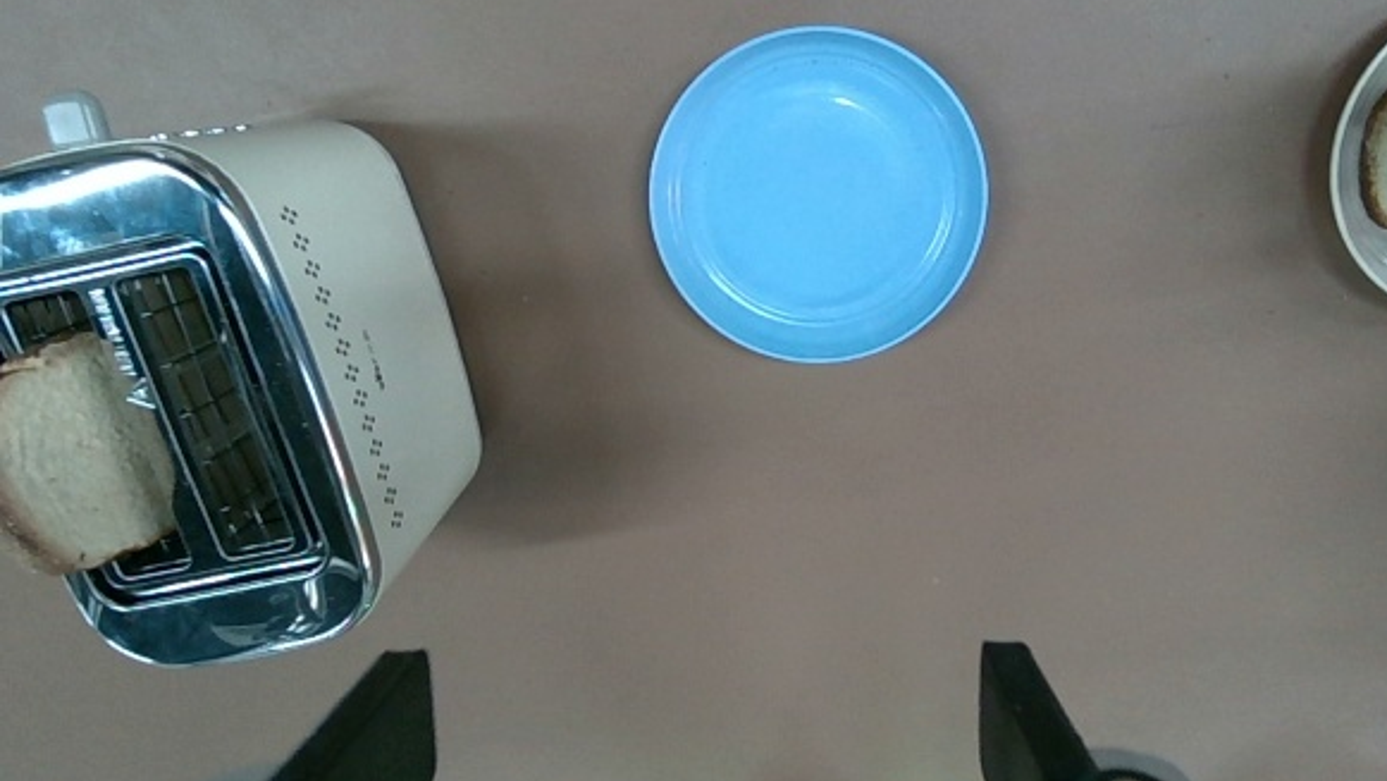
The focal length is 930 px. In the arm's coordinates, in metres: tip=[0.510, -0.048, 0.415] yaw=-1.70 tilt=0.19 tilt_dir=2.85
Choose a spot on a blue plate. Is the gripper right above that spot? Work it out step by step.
Blue plate: pixel (820, 173)
Going straight down, the gripper lands at: (774, 231)
Offset right in the image ≈ 0.029 m
Offset up in the image ≈ 0.035 m
Image right, in the arm's axes = (cos(yaw), sin(yaw)) = (cos(-1.70), sin(-1.70)) = (-0.129, -0.992)
Image up, in the arm's axes = (-sin(yaw), cos(yaw)) = (0.992, -0.129)
Move = offset right · image right + offset up · image up = 0.029 · (-0.129, -0.992) + 0.035 · (0.992, -0.129) = (0.031, -0.033) m
Goal = tip + move = (0.510, -0.048) + (0.031, -0.033) = (0.541, -0.081) m
Length of the move = √(0.031² + (-0.033)²) = 0.045 m
Lined up (within 0.02 m)? 0.045 ≥ 0.02, so no
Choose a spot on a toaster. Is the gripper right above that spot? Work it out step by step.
Toaster: pixel (251, 268)
Going straight down, the gripper lands at: (774, 231)
Offset right in the image ≈ -0.221 m
Offset up in the image ≈ 0.022 m, after correcting for the viewing angle (in raw pixels, the point is below the landing spot)
Image right, in the arm's axes = (cos(yaw), sin(yaw)) = (cos(-1.70), sin(-1.70)) = (-0.129, -0.992)
Image up, in the arm's axes = (-sin(yaw), cos(yaw)) = (0.992, -0.129)
Move = offset right · image right + offset up · image up = -0.221 · (-0.129, -0.992) + 0.022 · (0.992, -0.129) = (0.050, 0.216) m
Goal = tip + move = (0.510, -0.048) + (0.050, 0.216) = (0.560, 0.168) m
Length of the move = √(0.050² + 0.216²) = 0.222 m
Lined up (within 0.02 m)? 0.222 ≥ 0.02, so no
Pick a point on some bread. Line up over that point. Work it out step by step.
Bread: pixel (87, 471)
Going straight down, the gripper lands at: (774, 231)
Offset right in the image ≈ -0.302 m
Offset up in the image ≈ -0.065 m
Image right, in the arm's axes = (cos(yaw), sin(yaw)) = (cos(-1.70), sin(-1.70)) = (-0.129, -0.992)
Image up, in the arm's axes = (-sin(yaw), cos(yaw)) = (0.992, -0.129)
Move = offset right · image right + offset up · image up = -0.302 · (-0.129, -0.992) + (-0.065) · (0.992, -0.129) = (-0.026, 0.308) m
Goal = tip + move = (0.510, -0.048) + (-0.026, 0.308) = (0.484, 0.260) m
Length of the move = √((-0.026)² + 0.308²) = 0.309 m
Already lined up (within 0.02 m)? 0.309 ≥ 0.02, so no
